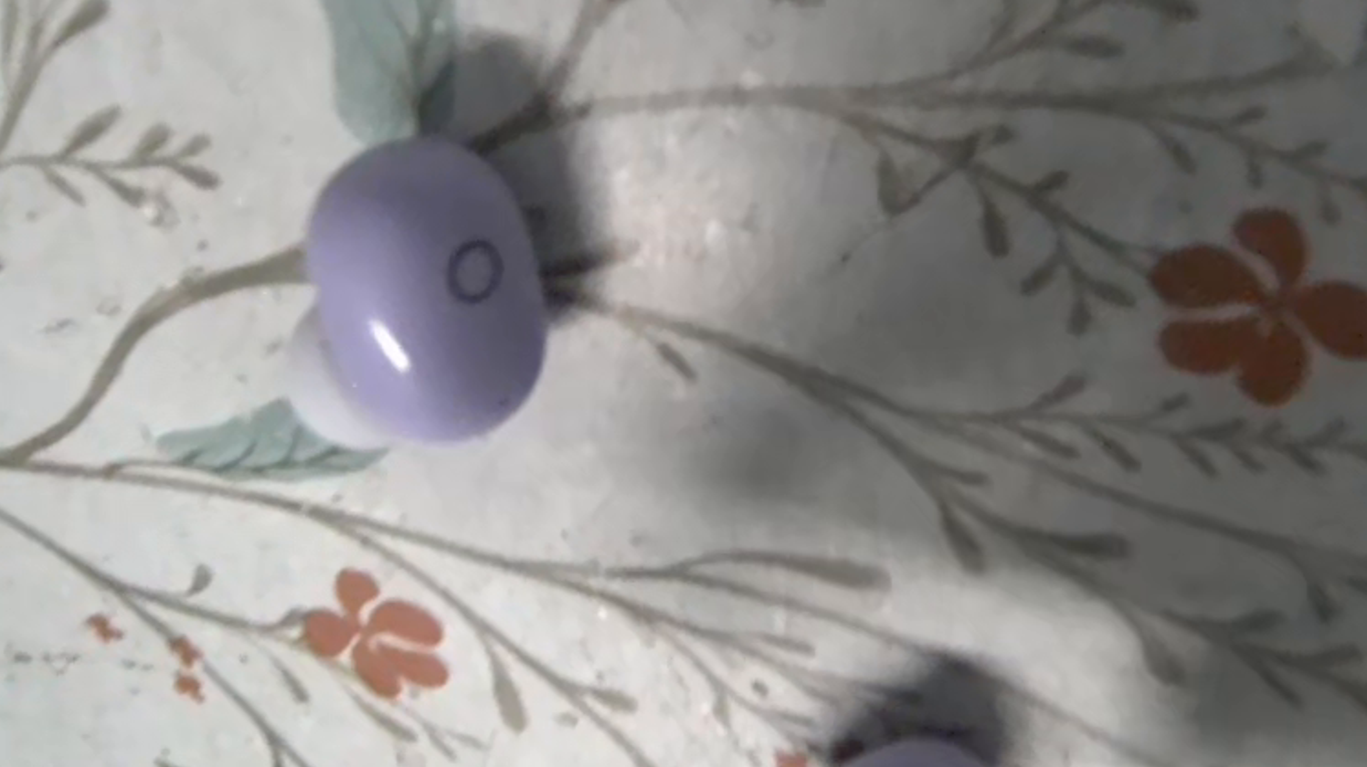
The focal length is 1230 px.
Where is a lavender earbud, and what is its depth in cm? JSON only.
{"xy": [421, 344], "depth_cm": 8.5}
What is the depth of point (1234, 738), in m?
0.10
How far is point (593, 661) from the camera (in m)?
0.12
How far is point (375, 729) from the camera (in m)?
0.13
